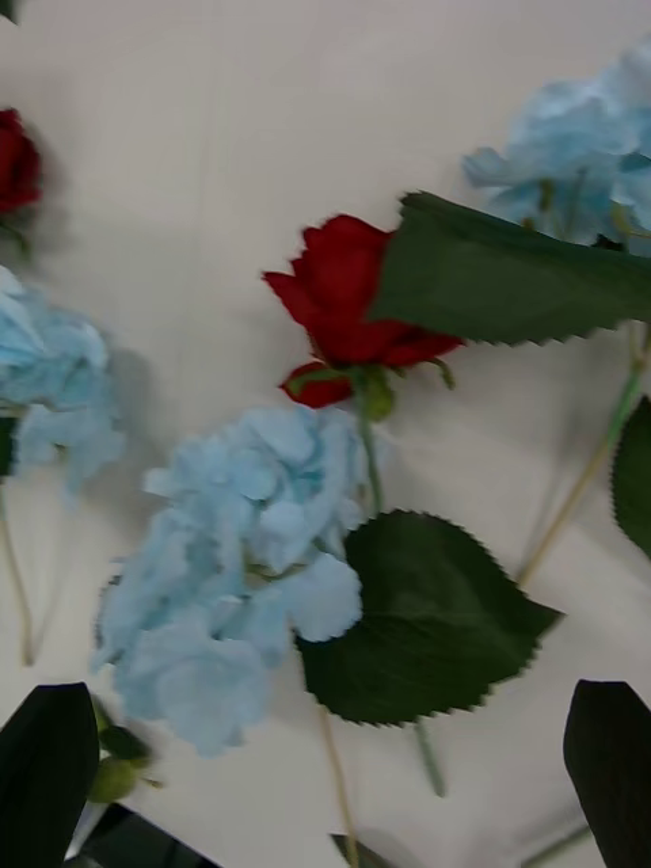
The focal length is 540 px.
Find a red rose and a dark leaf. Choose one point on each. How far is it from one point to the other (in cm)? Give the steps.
Red rose: at (338, 273), depth: about 21.1 cm
Dark leaf: at (474, 638), depth: about 20.2 cm
Gap in the image plane: about 15.1 cm
Depth gap = 21.1 - 20.2 = 0.9 cm
Straight-line distance = sqrt(gap in the image plane^2 + depth gap^2) = sqrt(15.1^2 + 0.9^2) = 15.1 cm
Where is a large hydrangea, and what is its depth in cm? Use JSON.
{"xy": [566, 160], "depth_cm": 21.6}
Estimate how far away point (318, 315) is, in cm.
22.1
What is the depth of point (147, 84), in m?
0.307
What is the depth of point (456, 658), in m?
0.203
